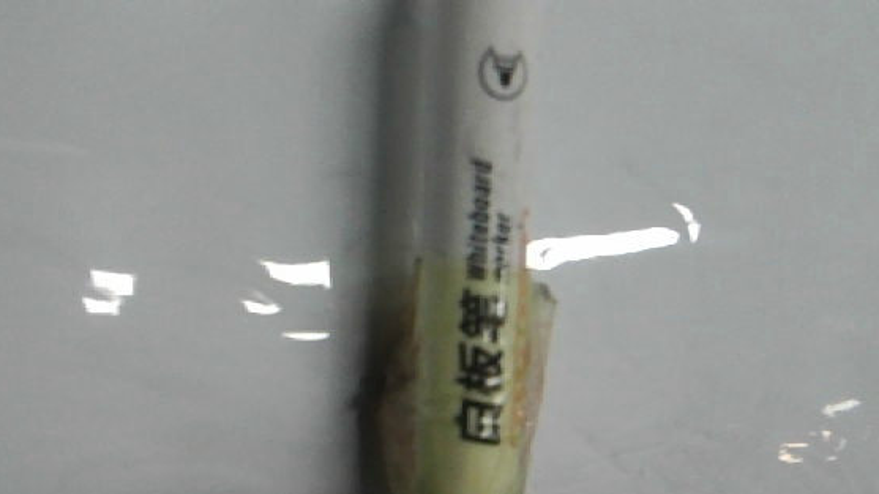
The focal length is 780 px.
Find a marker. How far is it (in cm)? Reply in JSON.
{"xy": [474, 370], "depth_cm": 10.8}
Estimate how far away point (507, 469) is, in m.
0.112
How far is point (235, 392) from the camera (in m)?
0.118
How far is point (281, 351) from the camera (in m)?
0.121
